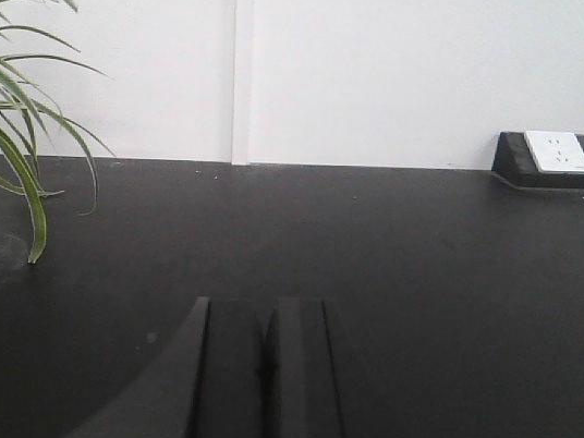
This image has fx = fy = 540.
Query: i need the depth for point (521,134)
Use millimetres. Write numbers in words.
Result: Eight hundred ninety-four millimetres
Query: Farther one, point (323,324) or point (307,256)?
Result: Point (307,256)
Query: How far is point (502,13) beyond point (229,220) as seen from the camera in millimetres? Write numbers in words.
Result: One hundred eighty-four millimetres
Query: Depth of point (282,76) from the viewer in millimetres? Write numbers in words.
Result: Eight hundred twenty-nine millimetres
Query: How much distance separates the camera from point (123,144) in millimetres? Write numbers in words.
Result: Eight hundred thirty-six millimetres
